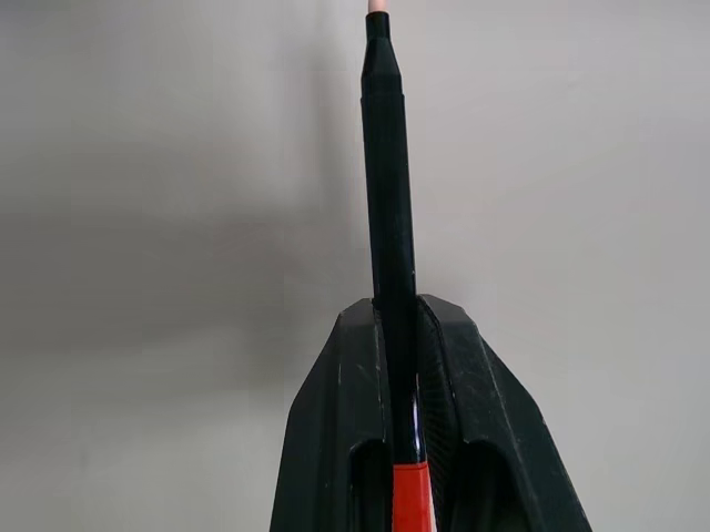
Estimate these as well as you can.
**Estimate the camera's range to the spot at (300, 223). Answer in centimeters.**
12.1 cm, roughly.

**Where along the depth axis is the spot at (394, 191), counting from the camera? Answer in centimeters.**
9.1 cm, roughly.

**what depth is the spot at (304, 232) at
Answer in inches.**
Maybe 4.8 in.

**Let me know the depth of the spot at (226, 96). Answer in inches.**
Somewhere near 4.7 in.

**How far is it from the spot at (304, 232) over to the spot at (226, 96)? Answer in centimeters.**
Around 4.3 cm, point to point.

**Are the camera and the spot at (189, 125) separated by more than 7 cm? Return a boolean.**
True

